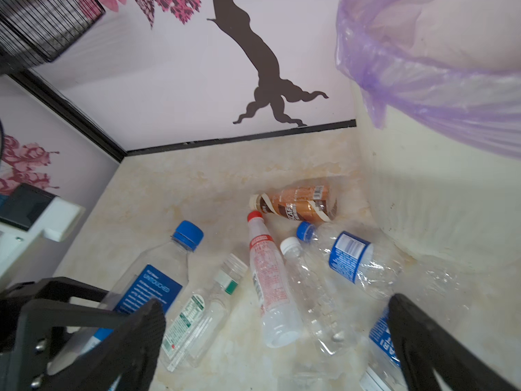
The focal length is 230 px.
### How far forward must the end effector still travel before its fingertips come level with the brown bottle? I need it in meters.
0.254

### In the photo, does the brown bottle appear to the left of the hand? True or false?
False.

